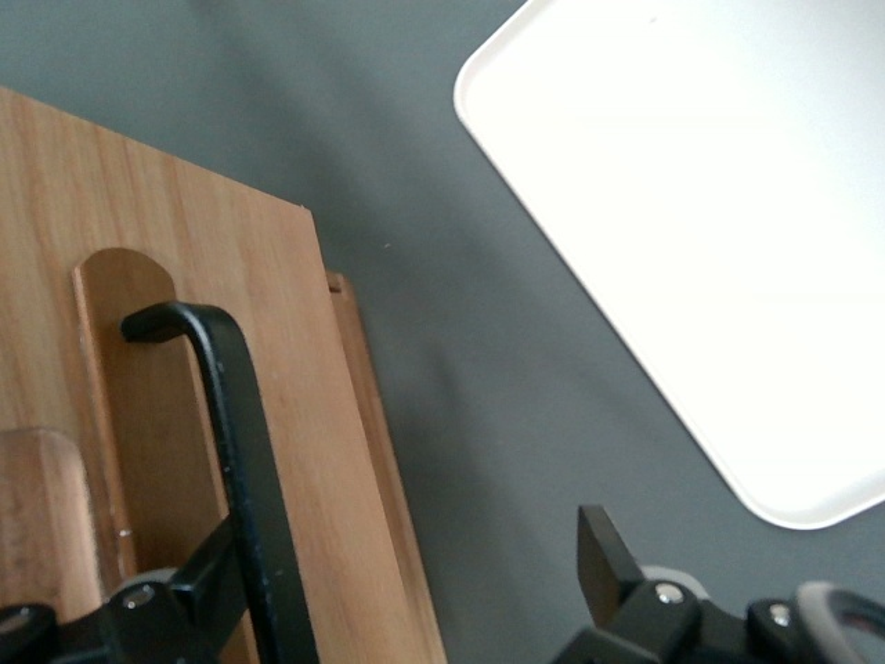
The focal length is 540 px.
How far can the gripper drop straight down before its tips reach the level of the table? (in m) 0.238
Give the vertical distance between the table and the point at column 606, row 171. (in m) 0.000
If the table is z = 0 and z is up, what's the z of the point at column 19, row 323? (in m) 0.291
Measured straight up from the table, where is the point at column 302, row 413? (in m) 0.193
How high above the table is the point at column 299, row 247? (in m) 0.163
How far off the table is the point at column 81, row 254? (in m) 0.271
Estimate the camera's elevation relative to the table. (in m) 0.376
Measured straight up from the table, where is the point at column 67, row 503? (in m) 0.291
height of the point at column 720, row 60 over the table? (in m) 0.000
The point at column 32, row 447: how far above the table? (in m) 0.294
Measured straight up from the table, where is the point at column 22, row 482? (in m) 0.297
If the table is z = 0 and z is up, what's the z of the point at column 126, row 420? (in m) 0.275
